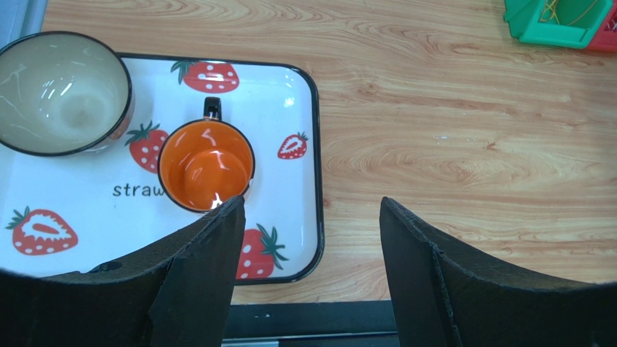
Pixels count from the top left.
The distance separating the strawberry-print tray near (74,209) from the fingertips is 328 millimetres.
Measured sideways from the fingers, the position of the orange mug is 122 millimetres to the left.
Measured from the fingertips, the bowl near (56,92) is 351 millimetres away.
